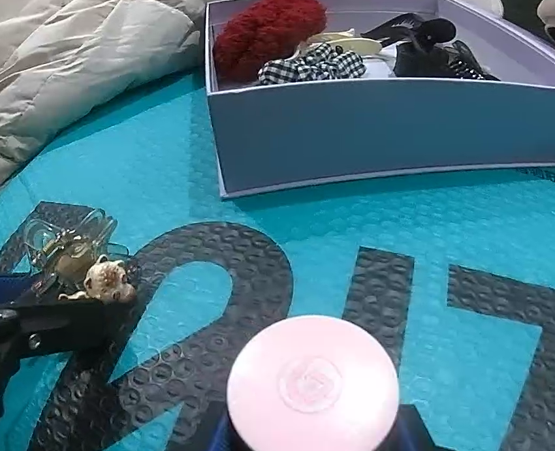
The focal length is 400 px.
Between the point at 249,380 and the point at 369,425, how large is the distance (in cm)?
3.7

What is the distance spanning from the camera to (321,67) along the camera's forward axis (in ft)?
0.865

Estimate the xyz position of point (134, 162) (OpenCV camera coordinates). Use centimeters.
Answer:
(-9.2, -4.4, 24.8)

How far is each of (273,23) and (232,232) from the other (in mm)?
177

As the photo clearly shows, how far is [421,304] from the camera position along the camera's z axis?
15.0cm

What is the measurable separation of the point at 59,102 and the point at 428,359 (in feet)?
1.007

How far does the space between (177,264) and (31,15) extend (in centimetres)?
31.7

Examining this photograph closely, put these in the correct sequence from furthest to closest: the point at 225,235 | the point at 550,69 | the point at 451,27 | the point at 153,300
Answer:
the point at 451,27 → the point at 550,69 → the point at 225,235 → the point at 153,300

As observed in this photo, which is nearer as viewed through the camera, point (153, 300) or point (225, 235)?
point (153, 300)

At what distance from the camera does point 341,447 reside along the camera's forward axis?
0.093 m

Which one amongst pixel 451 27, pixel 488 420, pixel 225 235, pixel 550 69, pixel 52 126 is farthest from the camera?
pixel 52 126

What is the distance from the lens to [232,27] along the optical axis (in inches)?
10.67

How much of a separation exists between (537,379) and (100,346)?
17.4 cm

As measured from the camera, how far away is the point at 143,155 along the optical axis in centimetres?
25.2

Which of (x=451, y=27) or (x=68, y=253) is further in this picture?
(x=451, y=27)

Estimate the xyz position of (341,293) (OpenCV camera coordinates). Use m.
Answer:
(0.026, 0.027, 0.158)

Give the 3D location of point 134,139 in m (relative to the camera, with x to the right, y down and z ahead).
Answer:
(-0.101, -0.064, 0.270)

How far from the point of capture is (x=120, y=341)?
0.150 meters

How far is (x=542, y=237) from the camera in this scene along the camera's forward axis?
174mm

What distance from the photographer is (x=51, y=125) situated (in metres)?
0.281

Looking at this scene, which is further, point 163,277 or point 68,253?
point 163,277

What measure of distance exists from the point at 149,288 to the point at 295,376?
88 mm

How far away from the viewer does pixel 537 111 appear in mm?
189
